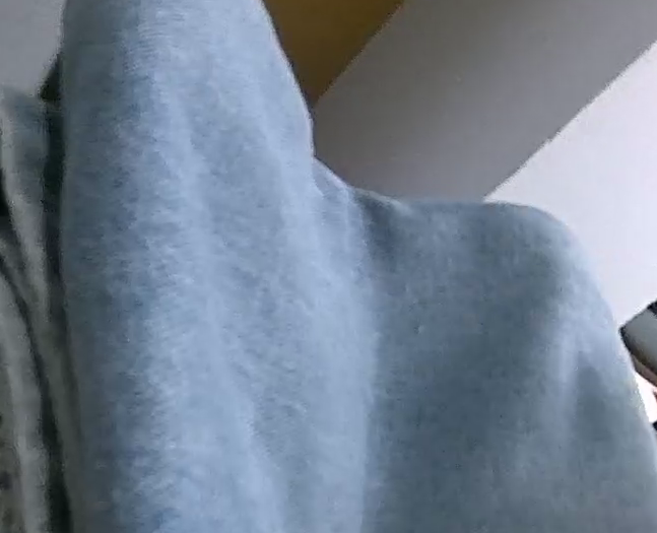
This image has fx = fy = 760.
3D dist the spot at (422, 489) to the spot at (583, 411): 5.0 cm
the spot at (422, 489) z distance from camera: 17.7 cm
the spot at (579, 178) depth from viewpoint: 55.8 cm
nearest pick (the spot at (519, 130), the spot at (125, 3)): the spot at (125, 3)
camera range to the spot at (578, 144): 53.8 cm
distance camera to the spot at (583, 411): 19.0 cm
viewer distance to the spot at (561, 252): 20.4 cm
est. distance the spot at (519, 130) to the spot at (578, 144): 6.9 cm
